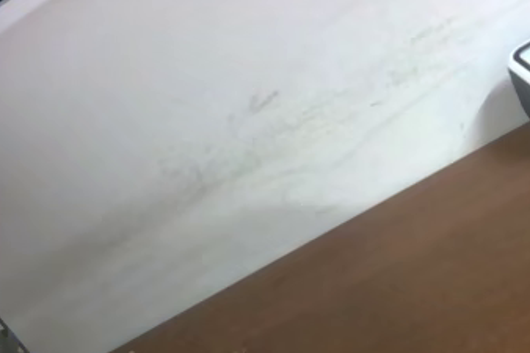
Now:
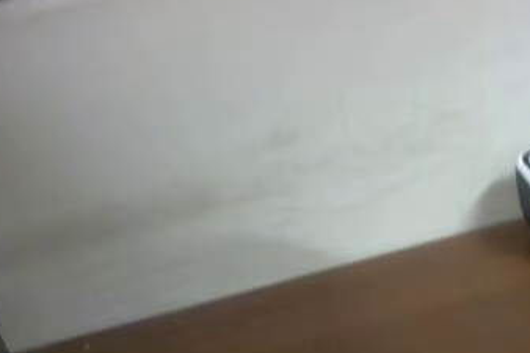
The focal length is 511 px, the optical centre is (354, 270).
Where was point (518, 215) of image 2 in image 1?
[524, 118]
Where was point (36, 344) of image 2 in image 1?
out of view
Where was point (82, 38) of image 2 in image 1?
[41, 51]
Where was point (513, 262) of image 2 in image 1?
[527, 168]
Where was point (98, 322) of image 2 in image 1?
[137, 327]
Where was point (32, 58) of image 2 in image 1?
[0, 85]
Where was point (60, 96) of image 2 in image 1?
[38, 115]
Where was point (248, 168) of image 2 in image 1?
[237, 141]
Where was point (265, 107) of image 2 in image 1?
[237, 73]
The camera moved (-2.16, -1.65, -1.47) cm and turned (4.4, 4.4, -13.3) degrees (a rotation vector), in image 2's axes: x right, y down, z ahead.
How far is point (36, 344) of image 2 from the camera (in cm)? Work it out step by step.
Match in image 1: out of view, so can't triangulate
Estimated depth ≈ 68.2 cm
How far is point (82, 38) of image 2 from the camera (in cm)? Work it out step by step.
Match in image 1: (41, 51)
Lens distortion: small
Corrected for the turn = (41, 51) rotated by (-4.4, -4.4, 13.3) degrees = (53, 16)
Shift in x = 53 − 82 = -29 px
Pixels from centre = 53 − 354 = -301 px
Depth = (focal length × move right − pixels from centre × move ahead) / shift = (511 × (-2.16) − (-301) × (-1.47)) / (-29) = (-1103.76 − 442.47) / (-29) = -1546.23 / (-29) = 53.3 cm
